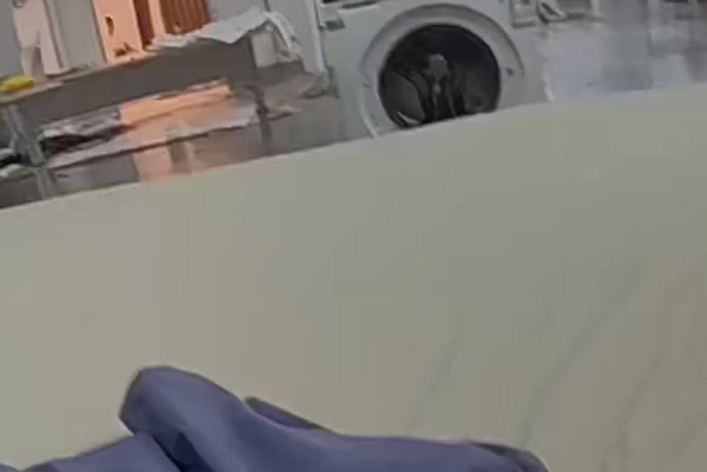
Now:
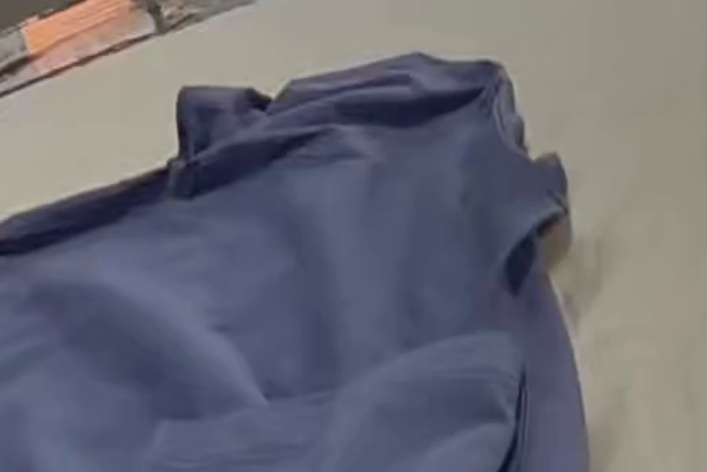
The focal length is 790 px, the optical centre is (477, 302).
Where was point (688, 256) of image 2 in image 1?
out of view
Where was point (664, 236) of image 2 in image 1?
out of view
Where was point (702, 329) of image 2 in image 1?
out of view
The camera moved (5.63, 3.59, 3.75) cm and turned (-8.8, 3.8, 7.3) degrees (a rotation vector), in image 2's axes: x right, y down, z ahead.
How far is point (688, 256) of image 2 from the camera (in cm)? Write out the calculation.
In image 1: out of view, so can't triangulate
Depth ≈ 28.8 cm
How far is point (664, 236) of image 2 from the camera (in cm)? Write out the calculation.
In image 1: out of view, so can't triangulate
Depth ≈ 30.5 cm
